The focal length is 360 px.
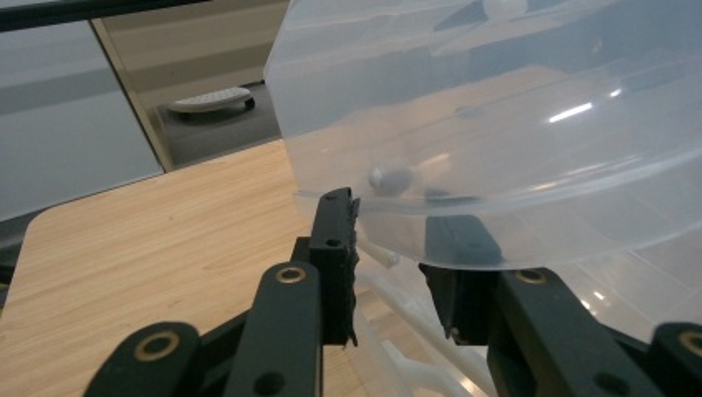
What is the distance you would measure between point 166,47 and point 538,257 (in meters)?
1.401

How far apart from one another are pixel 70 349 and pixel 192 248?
117 mm

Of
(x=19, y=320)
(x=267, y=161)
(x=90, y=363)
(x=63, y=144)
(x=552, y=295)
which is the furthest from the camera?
(x=63, y=144)

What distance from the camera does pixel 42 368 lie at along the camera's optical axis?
26.2 centimetres

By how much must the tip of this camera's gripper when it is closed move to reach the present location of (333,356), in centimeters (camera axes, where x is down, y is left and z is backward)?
(11.1, 2.3, -14.3)

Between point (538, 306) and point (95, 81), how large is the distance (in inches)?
55.87

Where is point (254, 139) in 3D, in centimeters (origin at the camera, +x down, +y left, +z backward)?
(-27.1, 45.5, -167.6)

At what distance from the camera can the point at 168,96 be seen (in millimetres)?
1284

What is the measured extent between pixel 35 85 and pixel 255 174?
1087 mm

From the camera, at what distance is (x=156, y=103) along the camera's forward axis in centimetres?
127.6

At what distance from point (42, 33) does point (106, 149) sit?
383 millimetres

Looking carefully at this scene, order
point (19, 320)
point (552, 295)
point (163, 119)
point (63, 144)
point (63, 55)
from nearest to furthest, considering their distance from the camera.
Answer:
point (552, 295), point (19, 320), point (63, 55), point (63, 144), point (163, 119)

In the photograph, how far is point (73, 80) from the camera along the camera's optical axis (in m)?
1.103

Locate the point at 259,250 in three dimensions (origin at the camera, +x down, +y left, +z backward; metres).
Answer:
(0.050, 0.087, -0.339)

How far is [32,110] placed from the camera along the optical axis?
1095 millimetres

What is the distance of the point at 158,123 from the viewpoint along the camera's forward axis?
159.6 centimetres

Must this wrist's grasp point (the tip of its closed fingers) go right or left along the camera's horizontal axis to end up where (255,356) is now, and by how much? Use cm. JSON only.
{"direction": "left", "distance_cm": 2.4}

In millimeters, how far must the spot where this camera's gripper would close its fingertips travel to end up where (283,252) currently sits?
241

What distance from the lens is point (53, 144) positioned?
1173 mm

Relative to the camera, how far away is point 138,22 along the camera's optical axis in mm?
1126

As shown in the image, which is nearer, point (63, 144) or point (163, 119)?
point (63, 144)

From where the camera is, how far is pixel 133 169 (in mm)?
1340

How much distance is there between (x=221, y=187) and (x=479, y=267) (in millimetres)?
385

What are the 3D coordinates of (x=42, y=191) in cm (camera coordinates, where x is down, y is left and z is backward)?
(-2.3, 107.2, -123.4)

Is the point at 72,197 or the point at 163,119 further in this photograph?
the point at 163,119

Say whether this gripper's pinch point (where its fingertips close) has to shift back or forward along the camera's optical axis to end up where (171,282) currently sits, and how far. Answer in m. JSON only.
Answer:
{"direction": "forward", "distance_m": 0.204}

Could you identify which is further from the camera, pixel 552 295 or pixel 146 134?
pixel 146 134
